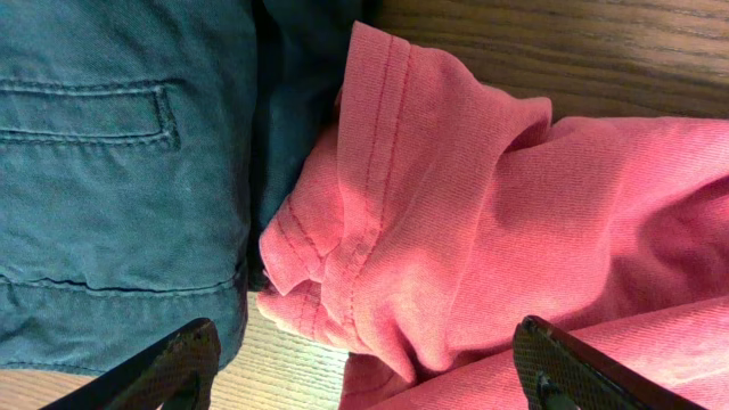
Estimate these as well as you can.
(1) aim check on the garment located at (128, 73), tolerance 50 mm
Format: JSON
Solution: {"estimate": false}
